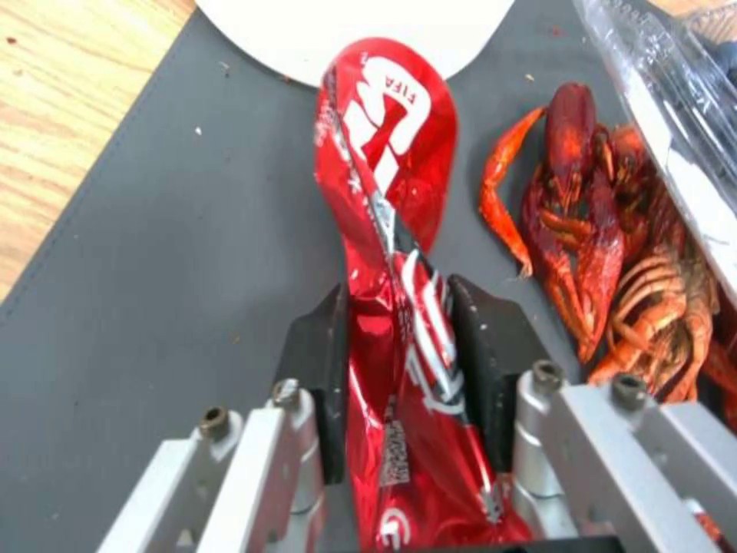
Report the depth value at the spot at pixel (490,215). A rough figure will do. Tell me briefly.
That's 7 in.
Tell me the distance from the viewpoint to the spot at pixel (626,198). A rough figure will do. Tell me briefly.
I'd say 7 in.
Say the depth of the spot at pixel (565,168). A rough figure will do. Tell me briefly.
Approximately 7 in.
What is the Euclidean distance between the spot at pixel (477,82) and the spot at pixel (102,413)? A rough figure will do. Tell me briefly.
It's about 8 in.
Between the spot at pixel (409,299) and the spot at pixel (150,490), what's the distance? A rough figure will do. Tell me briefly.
About 3 in.
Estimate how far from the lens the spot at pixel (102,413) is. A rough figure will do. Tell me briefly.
It's roughly 5 in from the lens.
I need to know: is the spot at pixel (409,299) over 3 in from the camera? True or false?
True
